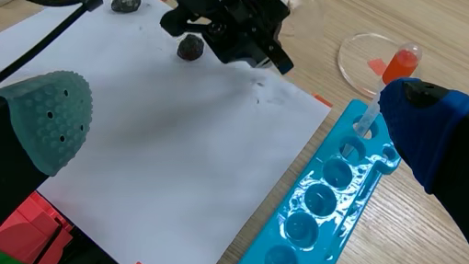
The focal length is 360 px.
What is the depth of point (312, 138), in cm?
32.9
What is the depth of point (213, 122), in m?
0.323
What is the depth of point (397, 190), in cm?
31.1
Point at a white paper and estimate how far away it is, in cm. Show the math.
Pixel: (189, 143)
Edges: (74, 223), (193, 62)
Span in pixels = sqrt((193 - 74)^2 + (223 - 62)^2) = 200 px
Physical span ≈ 17.0 cm
Distance from the camera = focal length * physical span / span in pixels = 360 * 17.0 / 200 = 30.6 cm
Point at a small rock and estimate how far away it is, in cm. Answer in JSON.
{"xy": [127, 2], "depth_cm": 37.6}
